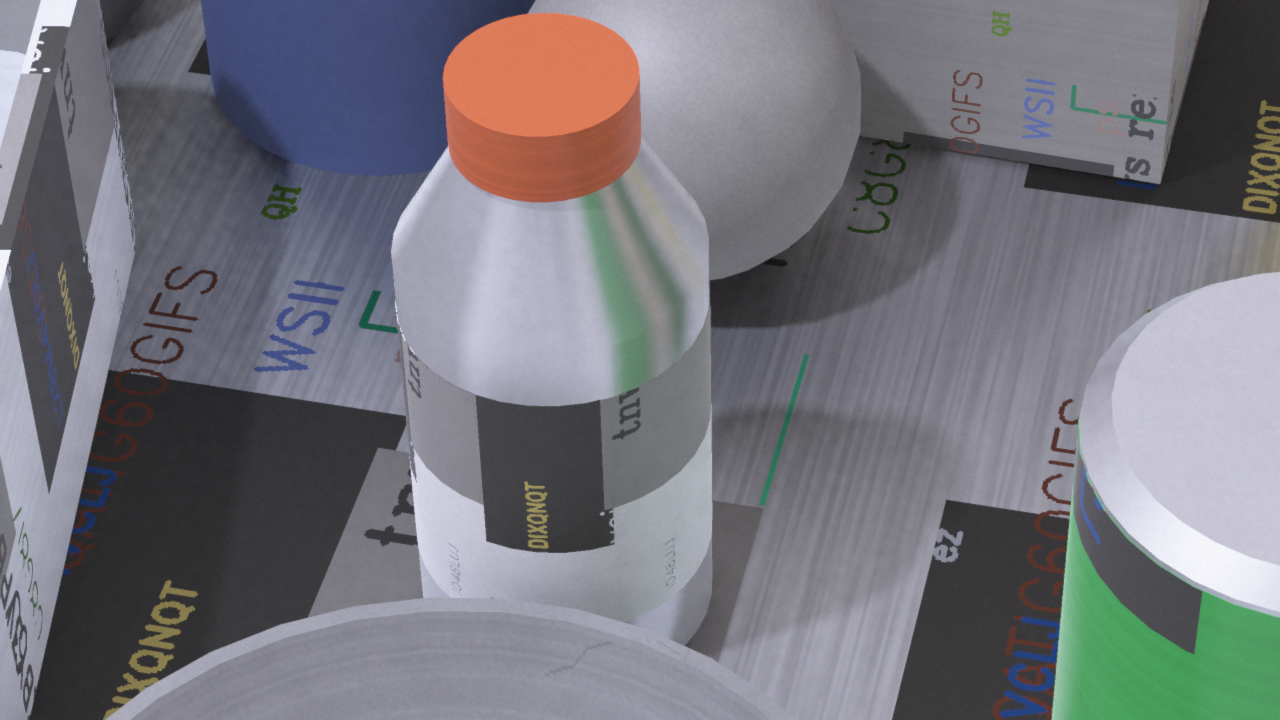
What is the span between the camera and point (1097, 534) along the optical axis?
472mm

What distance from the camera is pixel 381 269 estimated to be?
0.68 meters

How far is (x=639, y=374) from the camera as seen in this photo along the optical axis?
556mm

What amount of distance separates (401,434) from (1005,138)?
13.7cm

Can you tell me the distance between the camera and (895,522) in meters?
0.63

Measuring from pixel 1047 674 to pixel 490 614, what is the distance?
0.323 feet

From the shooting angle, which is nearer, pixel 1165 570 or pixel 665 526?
pixel 1165 570

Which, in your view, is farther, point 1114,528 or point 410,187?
point 410,187

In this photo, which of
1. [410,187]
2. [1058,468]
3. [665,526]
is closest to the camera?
[665,526]

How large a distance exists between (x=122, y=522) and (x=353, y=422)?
0.05m

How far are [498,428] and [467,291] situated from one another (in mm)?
25

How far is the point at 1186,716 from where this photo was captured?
1.554 ft

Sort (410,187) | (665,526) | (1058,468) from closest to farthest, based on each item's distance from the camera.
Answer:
(665,526) → (1058,468) → (410,187)

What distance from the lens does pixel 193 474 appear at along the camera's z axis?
64.1 centimetres

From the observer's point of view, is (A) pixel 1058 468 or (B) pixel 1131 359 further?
(A) pixel 1058 468

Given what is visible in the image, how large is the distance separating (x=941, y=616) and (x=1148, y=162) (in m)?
0.12

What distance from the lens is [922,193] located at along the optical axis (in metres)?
0.69

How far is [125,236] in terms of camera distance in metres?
0.68

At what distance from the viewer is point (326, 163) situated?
2.297 feet

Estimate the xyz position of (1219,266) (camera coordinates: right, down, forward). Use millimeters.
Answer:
(110, -18, 676)

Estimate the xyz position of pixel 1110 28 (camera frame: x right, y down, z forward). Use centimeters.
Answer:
(8.9, -6.3, 67.0)

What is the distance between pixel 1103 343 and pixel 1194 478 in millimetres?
198

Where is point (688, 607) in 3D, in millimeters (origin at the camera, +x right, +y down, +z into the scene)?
(8, 42, 603)
